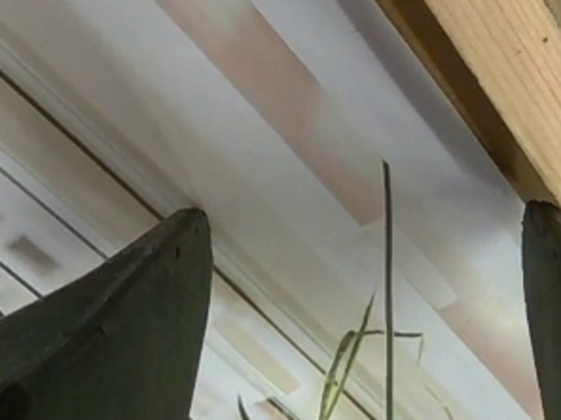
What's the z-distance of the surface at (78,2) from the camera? 129 mm
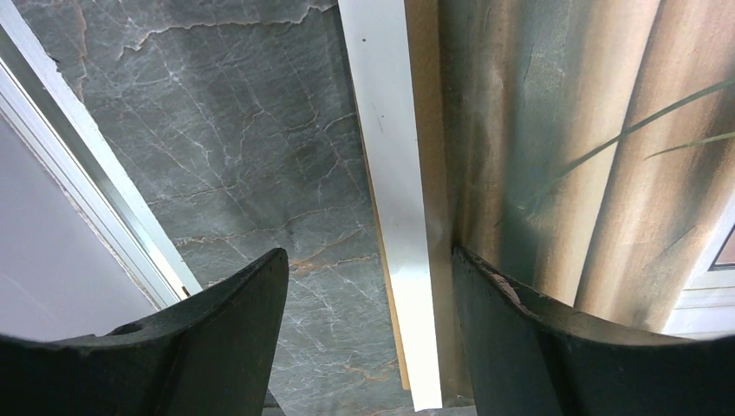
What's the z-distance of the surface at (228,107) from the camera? 120 mm
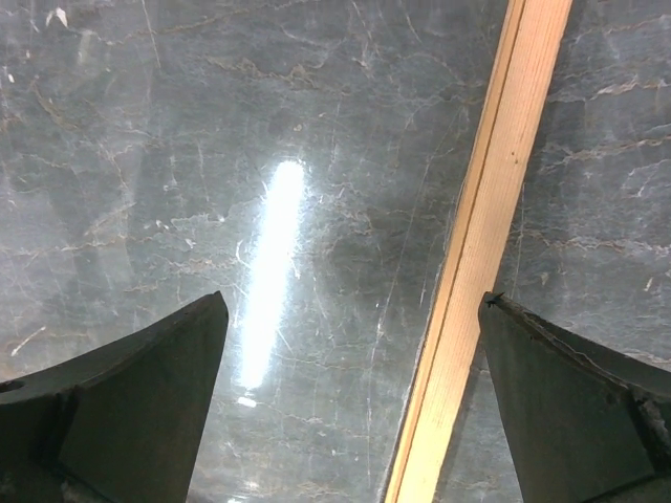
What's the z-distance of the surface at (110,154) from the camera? 221 mm
